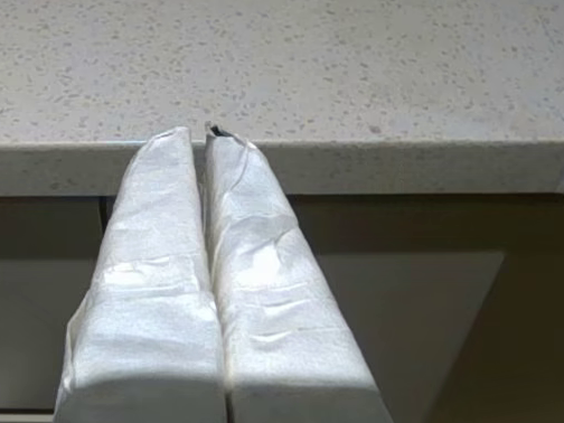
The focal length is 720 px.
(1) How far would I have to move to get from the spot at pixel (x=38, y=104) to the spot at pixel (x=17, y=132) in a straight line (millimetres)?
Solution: 15 mm
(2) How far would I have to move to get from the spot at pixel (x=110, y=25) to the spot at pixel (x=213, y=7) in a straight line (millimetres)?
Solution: 42 mm
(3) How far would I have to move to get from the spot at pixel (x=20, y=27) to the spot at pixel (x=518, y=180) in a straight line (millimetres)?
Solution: 195 mm
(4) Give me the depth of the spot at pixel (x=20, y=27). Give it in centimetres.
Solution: 26.9 cm
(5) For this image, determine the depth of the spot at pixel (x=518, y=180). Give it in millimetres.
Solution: 282 mm
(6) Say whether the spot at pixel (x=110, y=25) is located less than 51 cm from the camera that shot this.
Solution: yes
